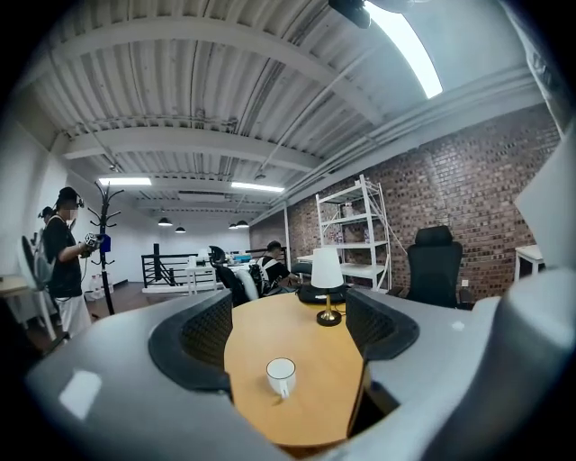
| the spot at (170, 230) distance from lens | 3.798 metres |
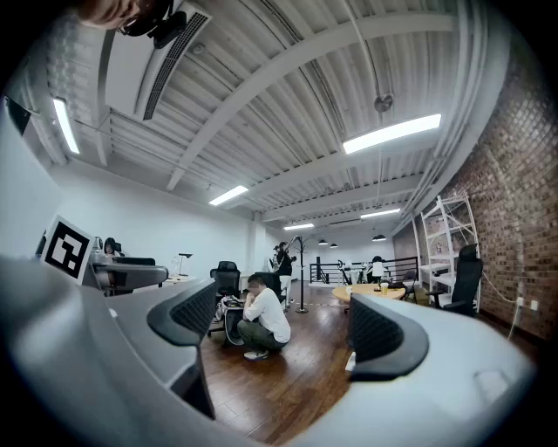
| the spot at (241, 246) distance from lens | 4.294 metres |
